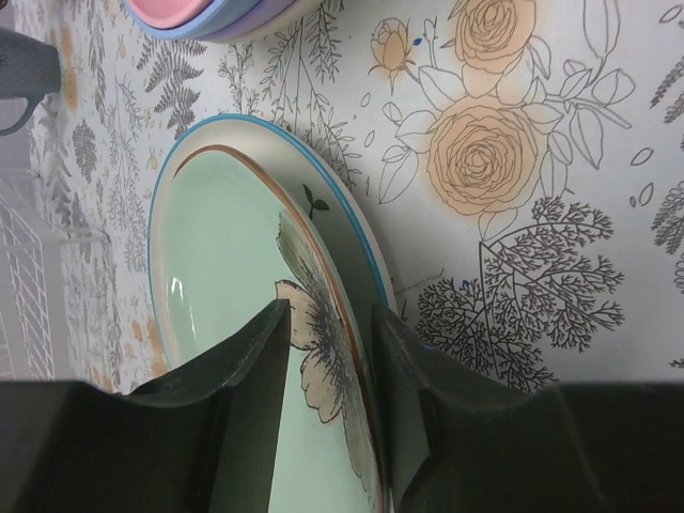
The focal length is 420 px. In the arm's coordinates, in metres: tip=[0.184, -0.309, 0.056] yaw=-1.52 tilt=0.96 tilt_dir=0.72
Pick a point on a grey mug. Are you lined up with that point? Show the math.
Grey mug: at (29, 63)
Where the gripper would land if it went straight down: (354, 303)
Offset right in the picture ≈ -0.385 m
Offset up in the picture ≈ 0.154 m
Picture right, in the arm's axes = (cos(yaw), sin(yaw)) = (cos(-1.52), sin(-1.52)) = (0.051, -0.999)
Picture up, in the arm's axes = (-sin(yaw), cos(yaw)) = (0.999, 0.051)
Move = offset right × picture right + offset up × picture up = -0.385 × (0.051, -0.999) + 0.154 × (0.999, 0.051) = (0.134, 0.392) m
New position = tip + move = (0.184, -0.309) + (0.134, 0.392) = (0.318, 0.083) m
Distance to move = √(0.134² + 0.392²) = 0.414 m
Lined up (within 0.02 m)? 0.414 ≥ 0.02, so no
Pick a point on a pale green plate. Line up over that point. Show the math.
Pale green plate: at (233, 246)
Where the gripper would land if it went straight down: (354, 303)
Offset right in the picture ≈ -0.092 m
Offset up in the picture ≈ 0.012 m
Picture right, in the arm's axes = (cos(yaw), sin(yaw)) = (cos(-1.52), sin(-1.52)) = (0.051, -0.999)
Picture up, in the arm's axes = (-sin(yaw), cos(yaw)) = (0.999, 0.051)
Move = offset right × picture right + offset up × picture up = -0.092 × (0.051, -0.999) + 0.012 × (0.999, 0.051) = (0.007, 0.093) m
New position = tip + move = (0.184, -0.309) + (0.007, 0.093) = (0.191, -0.216) m
Distance to move = √(0.007² + 0.093²) = 0.093 m
Lined up already (within 0.02 m)? 0.093 ≥ 0.02, so no
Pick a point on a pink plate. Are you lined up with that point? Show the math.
Pink plate: at (155, 18)
Where the gripper would land if it went straight down: (354, 303)
Offset right in the picture ≈ -0.076 m
Offset up in the picture ≈ 0.109 m
Picture right, in the arm's axes = (cos(yaw), sin(yaw)) = (cos(-1.52), sin(-1.52)) = (0.051, -0.999)
Picture up, in the arm's axes = (-sin(yaw), cos(yaw)) = (0.999, 0.051)
Move = offset right × picture right + offset up × picture up = -0.076 × (0.051, -0.999) + 0.109 × (0.999, 0.051) = (0.105, 0.081) m
New position = tip + move = (0.184, -0.309) + (0.105, 0.081) = (0.289, -0.228) m
Distance to move = √(0.105² + 0.081²) = 0.133 m
Lined up (within 0.02 m)? 0.133 ≥ 0.02, so no
